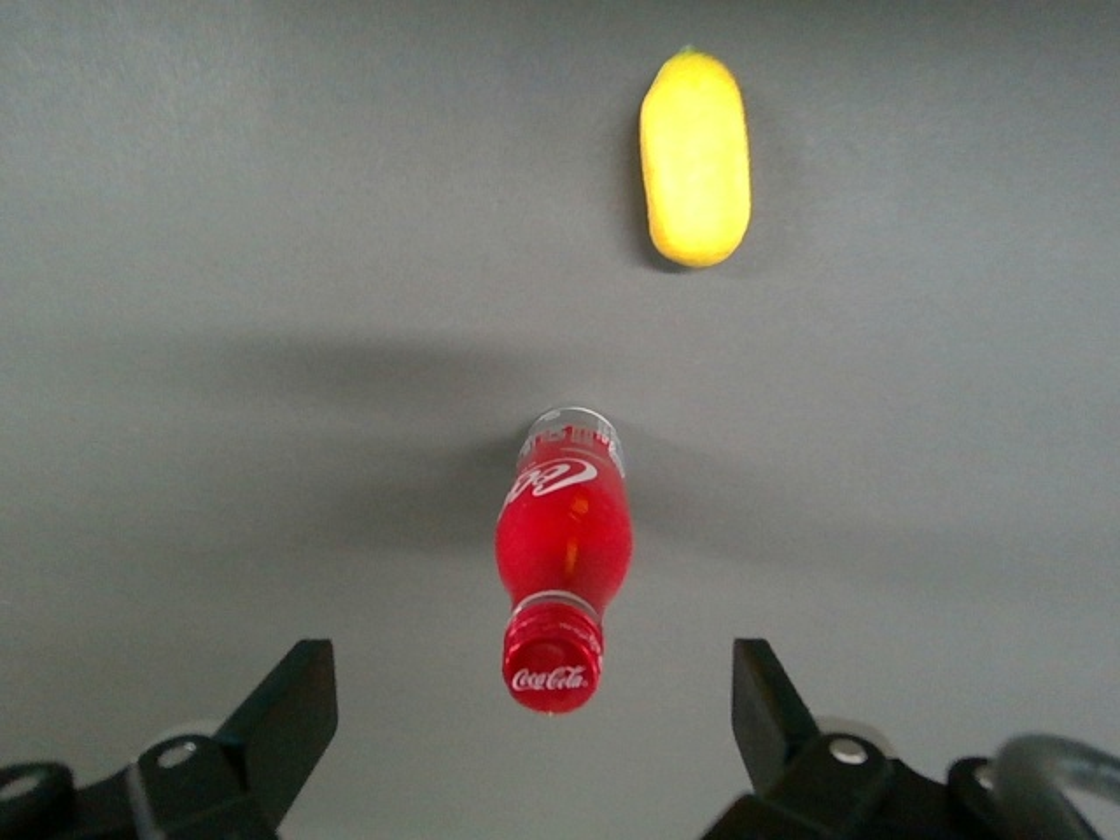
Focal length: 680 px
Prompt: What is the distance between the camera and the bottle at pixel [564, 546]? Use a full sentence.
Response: Seen from the camera, the bottle at pixel [564, 546] lies at a depth of 0.215m.

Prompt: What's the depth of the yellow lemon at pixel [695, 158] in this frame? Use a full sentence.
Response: The distance between the lens and the yellow lemon at pixel [695, 158] is 0.266m.

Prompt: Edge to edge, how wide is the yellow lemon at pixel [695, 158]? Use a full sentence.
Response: The physical width of the yellow lemon at pixel [695, 158] comes out to 0.044m.

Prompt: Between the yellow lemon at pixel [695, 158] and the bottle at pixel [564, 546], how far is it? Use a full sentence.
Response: Taking depth into account, the bottle at pixel [564, 546] and the yellow lemon at pixel [695, 158] are 0.161m apart.

